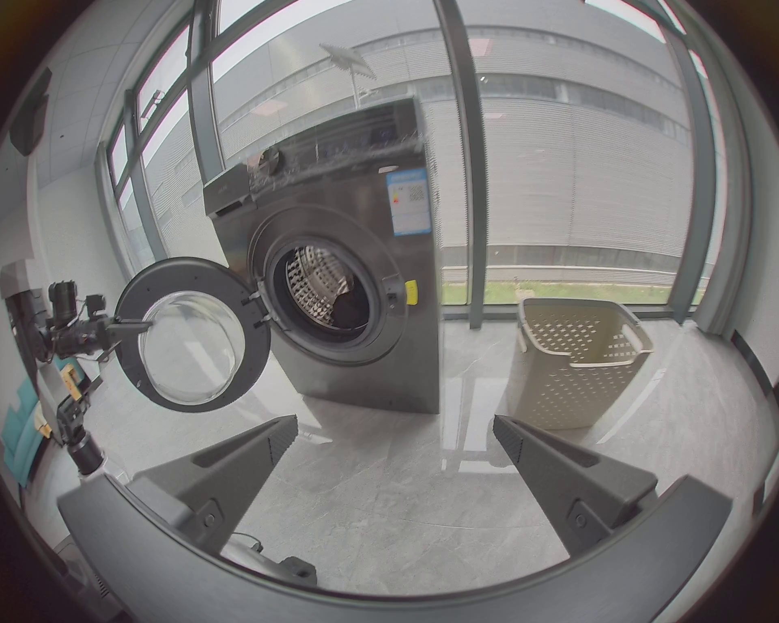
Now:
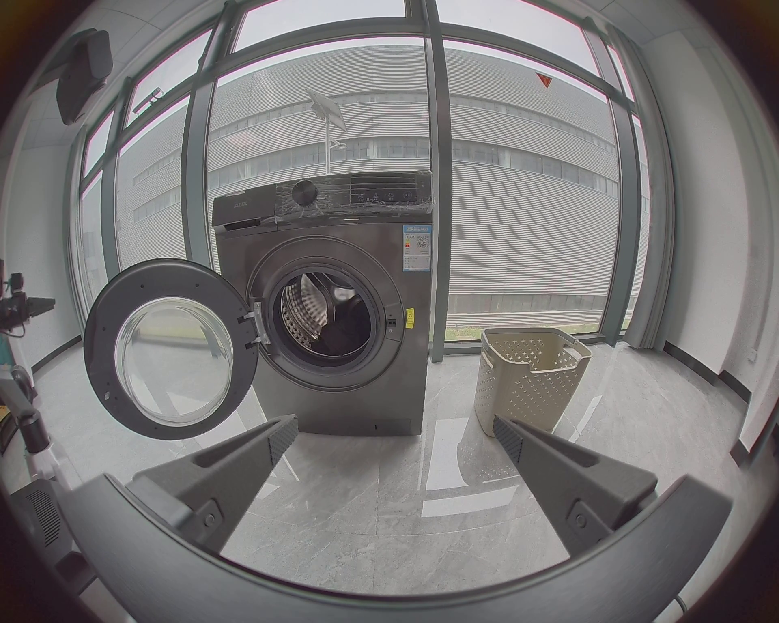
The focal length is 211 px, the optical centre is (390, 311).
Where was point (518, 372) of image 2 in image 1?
[554, 364]
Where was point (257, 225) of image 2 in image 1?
[240, 206]
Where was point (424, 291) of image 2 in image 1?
[426, 258]
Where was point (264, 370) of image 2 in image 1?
[280, 345]
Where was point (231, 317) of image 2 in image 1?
[235, 301]
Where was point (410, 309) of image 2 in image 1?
[411, 282]
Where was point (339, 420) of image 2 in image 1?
[355, 392]
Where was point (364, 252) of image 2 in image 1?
[346, 217]
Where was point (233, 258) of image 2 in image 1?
[230, 242]
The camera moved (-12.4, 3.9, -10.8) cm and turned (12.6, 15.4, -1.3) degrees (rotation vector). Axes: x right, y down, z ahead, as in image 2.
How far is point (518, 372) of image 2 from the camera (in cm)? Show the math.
Match in image 1: (554, 364)
Lens distortion: too large to triangulate
Depth by eye ≈ 56.0 cm
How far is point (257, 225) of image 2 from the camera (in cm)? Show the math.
Match in image 1: (240, 206)
Lens distortion: too large to triangulate
Depth by eye ≈ 45.6 cm
